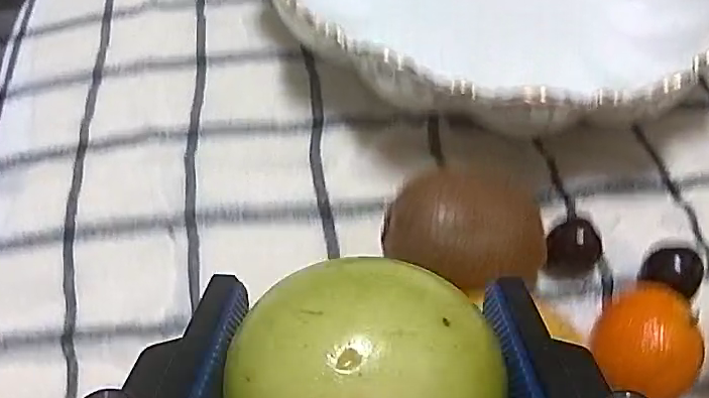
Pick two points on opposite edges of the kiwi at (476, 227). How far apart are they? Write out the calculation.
True size ≈ 6.3 cm
Endpoints: (399, 189), (545, 262)
Size in pixels = √((545 − 399)² + (262 − 189)²) = 163 px
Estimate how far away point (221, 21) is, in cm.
35.7
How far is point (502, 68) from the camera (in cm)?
32.5
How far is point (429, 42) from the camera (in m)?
0.34
